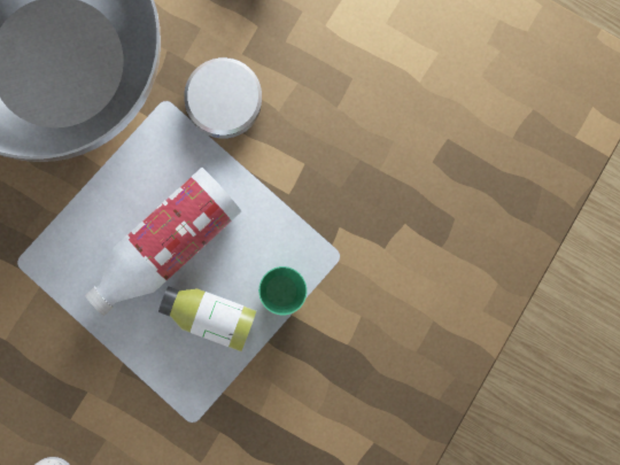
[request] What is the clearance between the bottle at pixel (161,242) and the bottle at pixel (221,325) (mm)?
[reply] ~6 mm
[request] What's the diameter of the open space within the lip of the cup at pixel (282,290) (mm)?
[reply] ~48 mm
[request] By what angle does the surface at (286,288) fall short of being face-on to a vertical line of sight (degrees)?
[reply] ~0 deg
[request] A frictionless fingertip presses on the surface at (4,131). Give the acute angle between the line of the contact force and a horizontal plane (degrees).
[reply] ~37 deg
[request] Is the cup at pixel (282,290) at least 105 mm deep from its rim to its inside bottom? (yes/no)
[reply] No
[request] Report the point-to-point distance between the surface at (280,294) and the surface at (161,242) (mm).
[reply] ~150 mm
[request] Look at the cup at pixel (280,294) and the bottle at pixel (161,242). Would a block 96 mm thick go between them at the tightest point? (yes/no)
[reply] No
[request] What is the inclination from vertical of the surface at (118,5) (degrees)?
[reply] ~40 deg
